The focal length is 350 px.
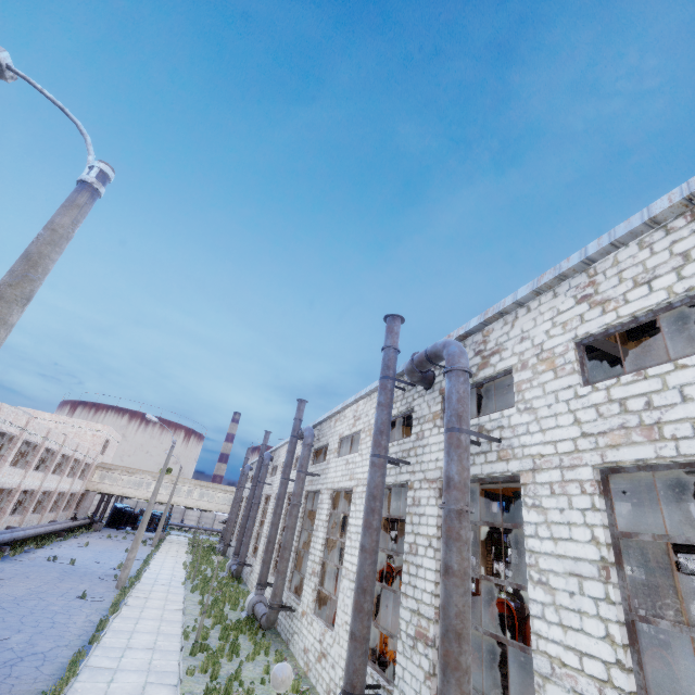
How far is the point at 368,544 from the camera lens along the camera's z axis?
10.2 meters

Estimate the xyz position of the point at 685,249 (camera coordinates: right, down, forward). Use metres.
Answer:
(5.63, -1.64, 5.78)

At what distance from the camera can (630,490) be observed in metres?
21.5

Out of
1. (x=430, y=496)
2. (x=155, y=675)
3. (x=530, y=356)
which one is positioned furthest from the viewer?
(x=155, y=675)

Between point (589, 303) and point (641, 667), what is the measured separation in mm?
5905

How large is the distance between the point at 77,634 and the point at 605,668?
18.1 meters

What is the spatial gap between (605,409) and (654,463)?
1095 millimetres

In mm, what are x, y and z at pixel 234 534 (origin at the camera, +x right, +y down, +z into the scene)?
(-15114, 24948, 46281)

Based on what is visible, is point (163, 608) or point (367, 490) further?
point (163, 608)

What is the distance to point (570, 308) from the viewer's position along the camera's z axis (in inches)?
296

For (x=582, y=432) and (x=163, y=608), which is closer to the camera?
(x=582, y=432)

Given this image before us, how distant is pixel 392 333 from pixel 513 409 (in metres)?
6.01

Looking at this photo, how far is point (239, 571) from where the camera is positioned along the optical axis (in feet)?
91.5

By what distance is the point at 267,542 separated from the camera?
21125mm

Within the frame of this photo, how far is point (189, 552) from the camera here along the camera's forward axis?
133 ft

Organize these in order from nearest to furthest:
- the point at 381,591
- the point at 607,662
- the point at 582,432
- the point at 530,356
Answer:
the point at 607,662
the point at 582,432
the point at 530,356
the point at 381,591

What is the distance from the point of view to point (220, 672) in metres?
12.7

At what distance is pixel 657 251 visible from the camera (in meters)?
6.20

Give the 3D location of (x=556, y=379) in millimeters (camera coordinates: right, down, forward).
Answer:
(4397, 674, 7309)

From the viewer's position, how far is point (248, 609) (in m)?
19.4

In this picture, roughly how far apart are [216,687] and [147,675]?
2589 millimetres

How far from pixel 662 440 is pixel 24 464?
3972cm

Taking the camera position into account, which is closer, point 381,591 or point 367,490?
point 367,490
